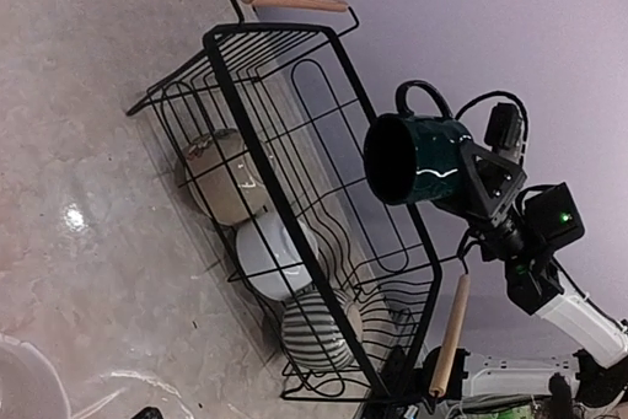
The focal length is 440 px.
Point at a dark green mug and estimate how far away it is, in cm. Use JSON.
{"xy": [412, 155], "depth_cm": 39.9}
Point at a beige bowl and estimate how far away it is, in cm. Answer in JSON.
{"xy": [224, 213], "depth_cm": 46.5}
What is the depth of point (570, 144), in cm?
68.4
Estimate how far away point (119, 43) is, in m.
0.436
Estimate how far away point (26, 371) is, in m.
0.192
